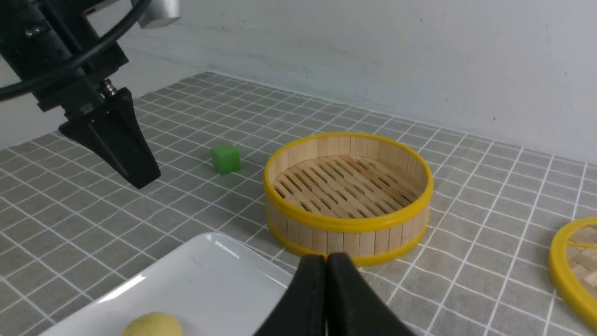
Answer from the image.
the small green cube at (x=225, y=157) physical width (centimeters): 4.7
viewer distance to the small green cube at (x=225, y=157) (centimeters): 66.9
